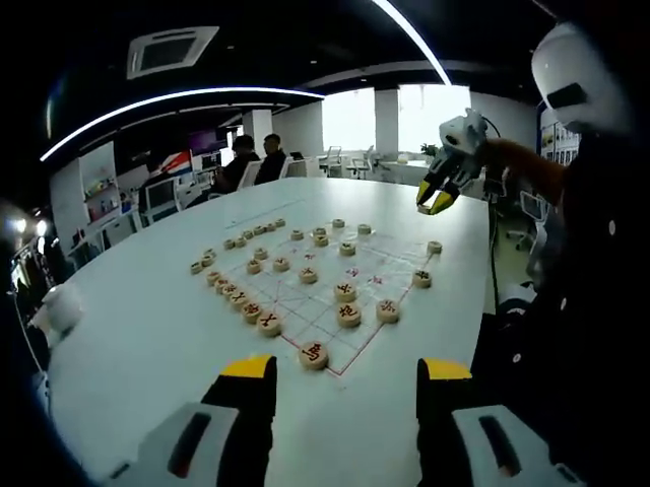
As for point (284, 386) and point (217, 274), the farther away is point (217, 274).
The distance between the lens and point (399, 263) is 31.6 cm.
Point (284, 386) and point (290, 190) are 85.3 cm apart.
In the comparison between point (436, 273) and point (274, 110), the closer to the camera is point (436, 273).
In this image, the depth of point (290, 190) is roughly 87.8 cm.
The depth at point (521, 293) is 34.0 cm.
The distance of point (274, 110) from point (521, 293) is about 703.9 cm.
